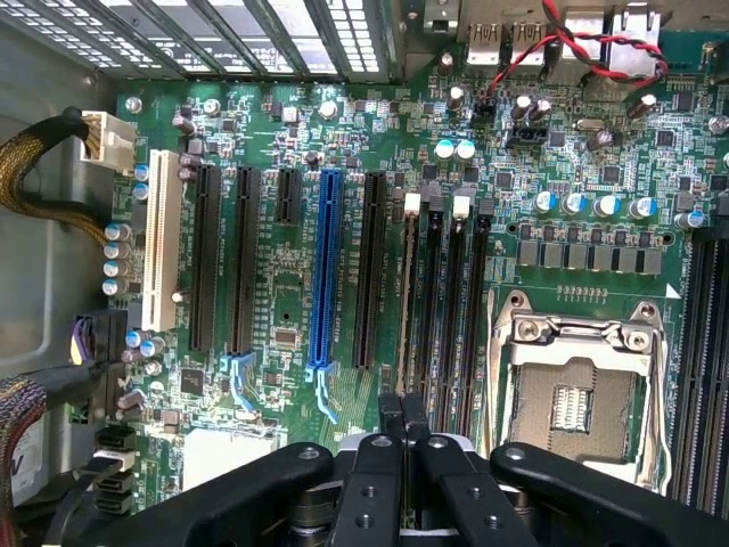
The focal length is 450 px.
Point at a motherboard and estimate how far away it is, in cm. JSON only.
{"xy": [268, 268], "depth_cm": 21.9}
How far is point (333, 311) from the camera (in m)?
0.213
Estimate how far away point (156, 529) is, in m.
0.074
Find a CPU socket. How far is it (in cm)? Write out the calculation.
Pixel: (575, 399)
Endpoints: (487, 383), (664, 397)
Apparent size = sqrt((664 - 487)**2 + (397 - 383)**2) = 178 px
True size ~ 7.5 cm
Distance from the camera = focal length * true size / apparent size = 450 * 7.5 / 178 = 19.0 cm
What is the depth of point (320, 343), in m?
0.210
